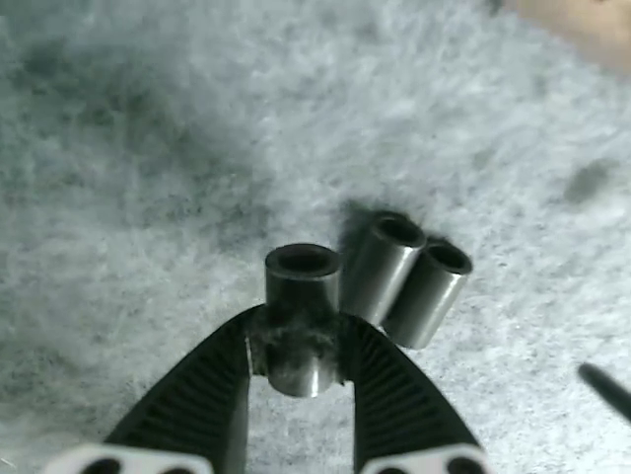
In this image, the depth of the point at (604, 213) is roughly 136 millimetres.
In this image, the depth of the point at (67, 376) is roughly 173 millimetres.
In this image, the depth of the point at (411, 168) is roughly 128 millimetres.
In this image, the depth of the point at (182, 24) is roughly 105 millimetres.
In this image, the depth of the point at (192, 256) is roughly 143 millimetres.
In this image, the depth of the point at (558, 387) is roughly 184 millimetres.
